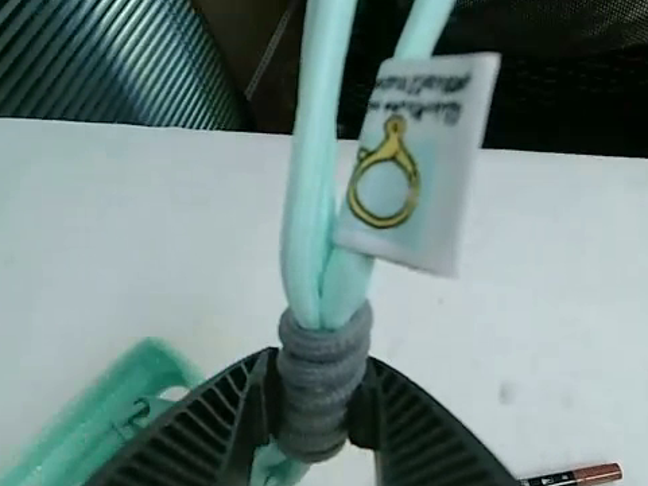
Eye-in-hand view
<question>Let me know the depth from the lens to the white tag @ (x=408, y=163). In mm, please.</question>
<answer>105 millimeters.</answer>
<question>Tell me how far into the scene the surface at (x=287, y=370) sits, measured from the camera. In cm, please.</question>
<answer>12.5 centimeters.</answer>
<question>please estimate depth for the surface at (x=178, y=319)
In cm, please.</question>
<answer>43.5 centimeters.</answer>
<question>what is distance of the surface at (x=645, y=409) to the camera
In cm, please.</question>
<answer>34.6 centimeters.</answer>
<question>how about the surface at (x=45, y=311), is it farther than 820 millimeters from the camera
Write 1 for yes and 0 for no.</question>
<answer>0</answer>
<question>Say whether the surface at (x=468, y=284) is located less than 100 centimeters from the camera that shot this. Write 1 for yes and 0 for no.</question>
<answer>1</answer>
